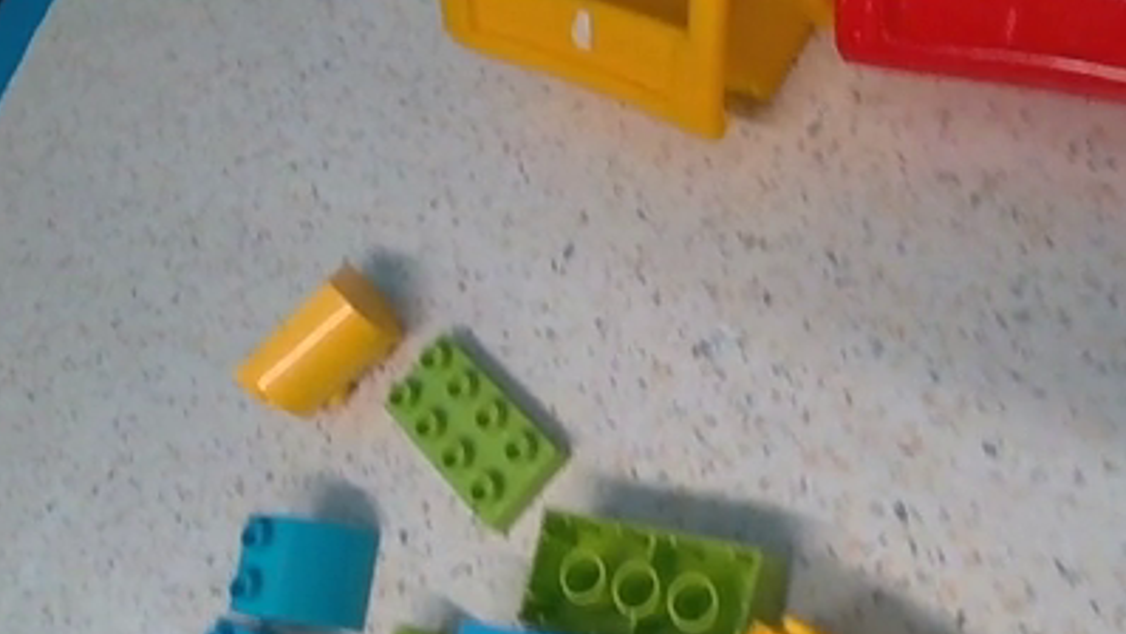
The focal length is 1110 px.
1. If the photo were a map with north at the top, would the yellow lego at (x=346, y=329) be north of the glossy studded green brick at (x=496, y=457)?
Yes.
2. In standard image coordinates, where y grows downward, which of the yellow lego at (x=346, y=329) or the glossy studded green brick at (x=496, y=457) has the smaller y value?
The yellow lego.
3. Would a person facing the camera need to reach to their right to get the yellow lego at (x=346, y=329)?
Yes.
